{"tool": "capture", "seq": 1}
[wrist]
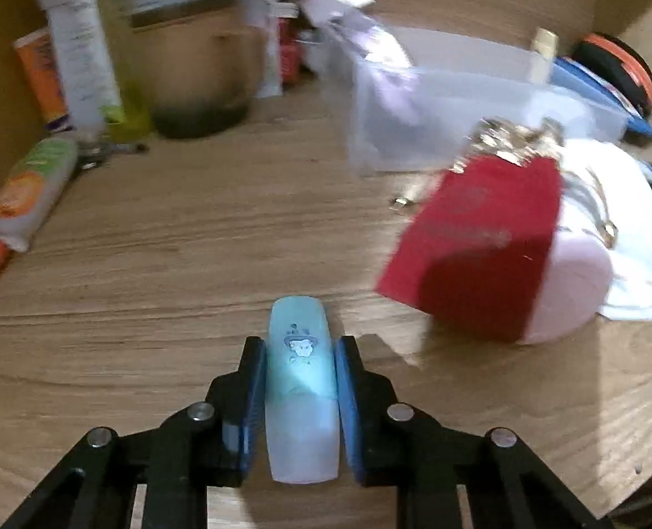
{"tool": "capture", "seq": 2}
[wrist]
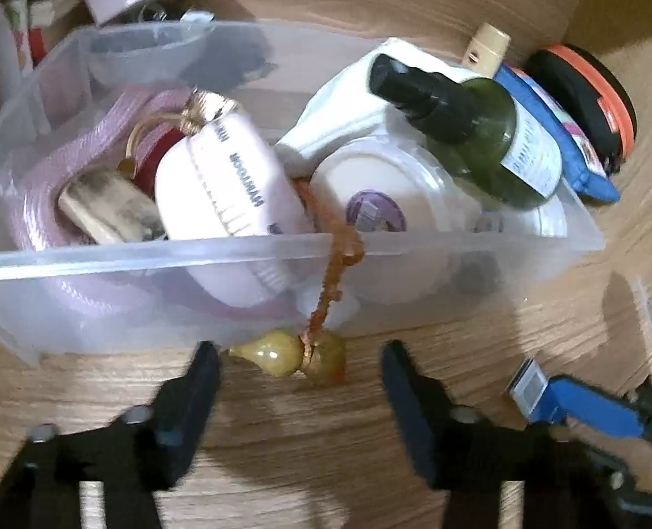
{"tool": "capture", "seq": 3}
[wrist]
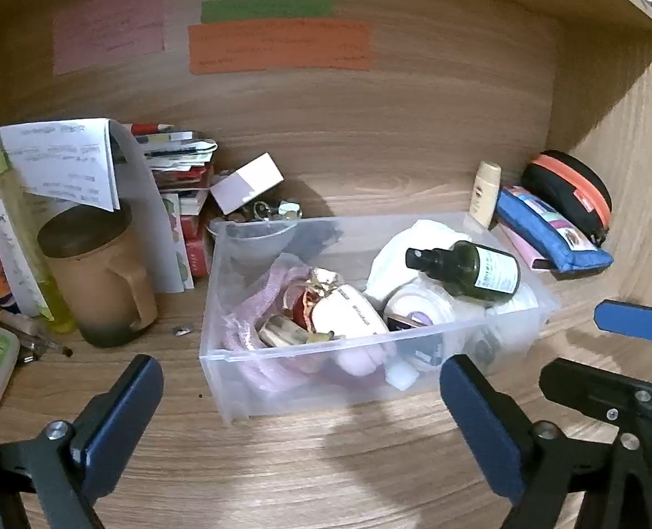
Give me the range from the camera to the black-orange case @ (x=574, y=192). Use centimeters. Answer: Roughly 35.1 cm
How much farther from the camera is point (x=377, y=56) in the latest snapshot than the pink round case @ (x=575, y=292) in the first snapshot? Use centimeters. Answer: 25.2 cm
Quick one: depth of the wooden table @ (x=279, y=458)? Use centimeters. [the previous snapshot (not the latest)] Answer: Roughly 11.3 cm
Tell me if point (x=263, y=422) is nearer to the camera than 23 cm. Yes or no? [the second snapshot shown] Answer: Yes
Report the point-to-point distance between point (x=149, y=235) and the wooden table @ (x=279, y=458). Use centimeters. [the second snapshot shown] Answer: Roughly 9.4 cm
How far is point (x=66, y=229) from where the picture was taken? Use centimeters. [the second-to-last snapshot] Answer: Roughly 8.9 cm
